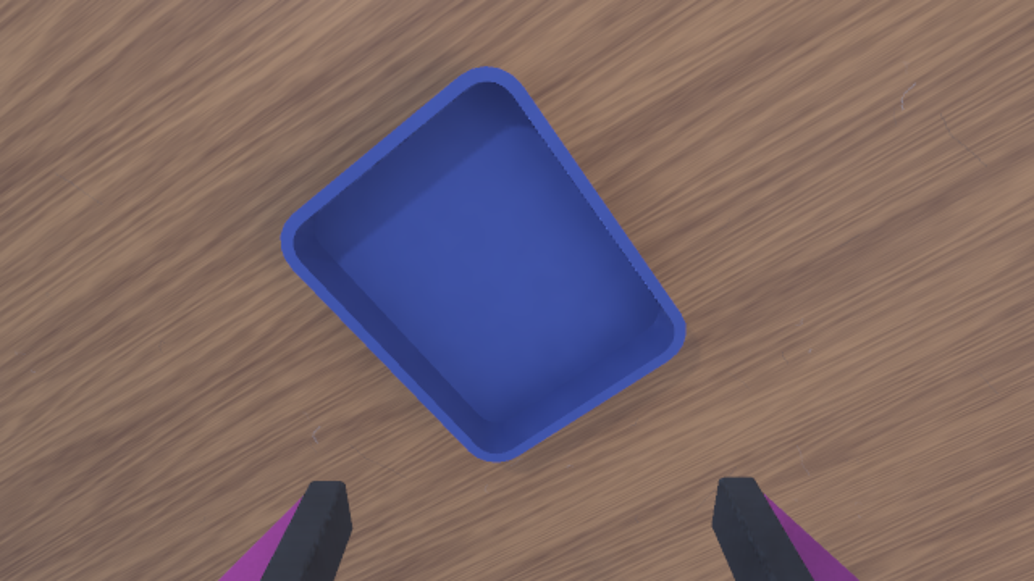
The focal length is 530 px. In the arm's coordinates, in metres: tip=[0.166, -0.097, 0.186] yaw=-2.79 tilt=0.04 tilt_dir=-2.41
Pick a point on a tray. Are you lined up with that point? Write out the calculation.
Tray: pixel (485, 270)
Going straight down, the gripper lands at: (513, 273)
Gap right in the image ≈ -0.013 m
Gap up in the image ≈ 0.002 m
Image right, in the arm's axes = (cos(yaw), sin(yaw)) = (cos(-2.79), sin(-2.79)) = (-0.939, -0.344)
Image up, in the arm's axes = (-sin(yaw), cos(yaw)) = (0.344, -0.939)
Move = gap right × image right + gap up × image up = -0.013 × (-0.939, -0.344) + 0.002 × (0.344, -0.939) = (0.013, 0.003) m
Goal = tip + move = (0.166, -0.097) + (0.013, 0.003) = (0.179, -0.094) m
Distance to move = √(0.013² + 0.003²) = 0.013 m
Lined up (within 0.02 m)? 0.013 < 0.02, so yes
